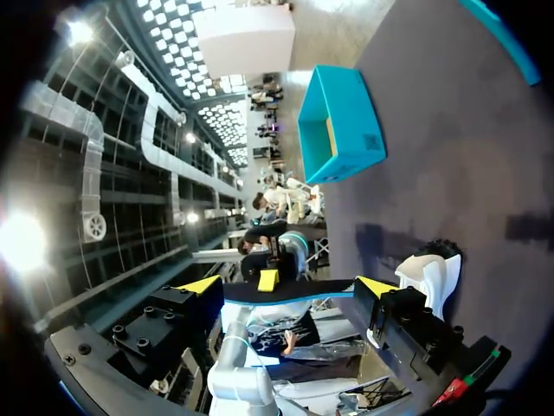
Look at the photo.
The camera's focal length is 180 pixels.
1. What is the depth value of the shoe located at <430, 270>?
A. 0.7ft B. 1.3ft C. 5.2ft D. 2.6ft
A
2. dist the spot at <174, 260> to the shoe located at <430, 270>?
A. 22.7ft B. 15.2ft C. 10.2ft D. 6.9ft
A
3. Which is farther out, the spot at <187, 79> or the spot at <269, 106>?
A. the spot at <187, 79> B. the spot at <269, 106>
B
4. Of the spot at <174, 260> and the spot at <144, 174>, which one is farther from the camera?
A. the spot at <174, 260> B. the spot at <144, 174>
A
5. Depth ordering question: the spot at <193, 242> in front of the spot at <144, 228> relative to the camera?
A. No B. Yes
A
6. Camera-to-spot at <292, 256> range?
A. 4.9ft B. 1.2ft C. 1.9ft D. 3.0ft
B
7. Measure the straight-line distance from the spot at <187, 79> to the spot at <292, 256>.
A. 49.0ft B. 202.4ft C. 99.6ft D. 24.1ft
D
